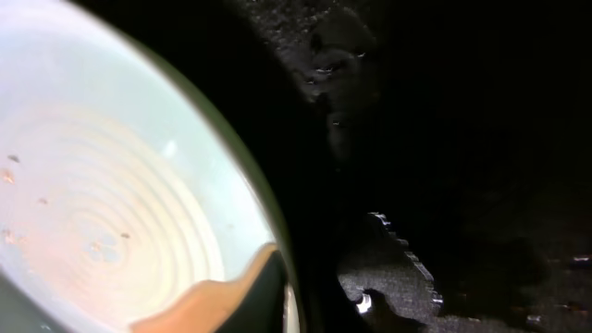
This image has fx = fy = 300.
Query: The surface at column 50, row 161 is further than the surface at column 141, row 104 by how much? Reply in plain English.
Result: The surface at column 50, row 161 is more remote from the camera than the surface at column 141, row 104 by 2.4 cm.
Query: I want to know how far the surface at column 376, row 252 is from the camera. Reply in plain English.
Result: Measured from the camera, the surface at column 376, row 252 is 8.9 cm away.
Query: Please report how much more distance separates the camera from the surface at column 93, row 144 than from the surface at column 256, row 300. Reply in plain English.
Result: Along the optical axis, the surface at column 93, row 144 is offset behind the surface at column 256, row 300 by 4.9 cm.
Query: Does the surface at column 171, row 99 lie beyond 20 cm of the camera? Answer yes or no.
Result: no
Query: I want to know how far the surface at column 553, row 301 is from the camera. Reply in plain English.
Result: The depth of the surface at column 553, row 301 is 7.7 cm.
Query: For the log: distance between the surface at column 553, row 301 and the surface at column 171, row 99? Reply in plain English.
Result: The 3D distance between the surface at column 553, row 301 and the surface at column 171, row 99 comes to 12.2 cm.
